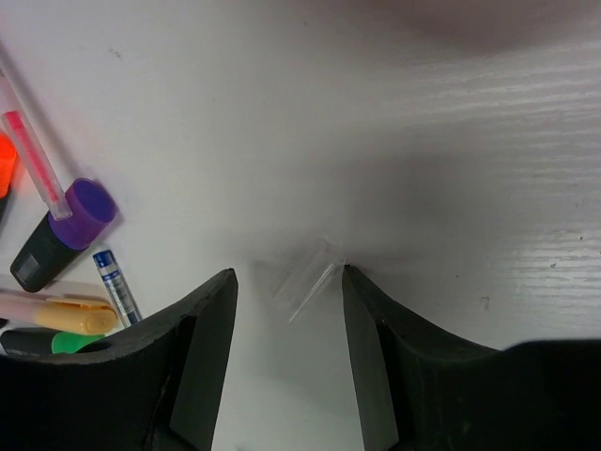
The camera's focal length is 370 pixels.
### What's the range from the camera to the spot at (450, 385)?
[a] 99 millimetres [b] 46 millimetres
b

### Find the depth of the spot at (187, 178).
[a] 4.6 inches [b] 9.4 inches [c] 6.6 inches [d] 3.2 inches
c

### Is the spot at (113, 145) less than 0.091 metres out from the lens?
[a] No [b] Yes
a

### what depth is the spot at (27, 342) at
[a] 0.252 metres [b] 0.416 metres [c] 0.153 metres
a

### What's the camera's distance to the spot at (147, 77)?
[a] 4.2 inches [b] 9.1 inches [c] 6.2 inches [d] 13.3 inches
c

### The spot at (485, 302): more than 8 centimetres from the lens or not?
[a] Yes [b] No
a

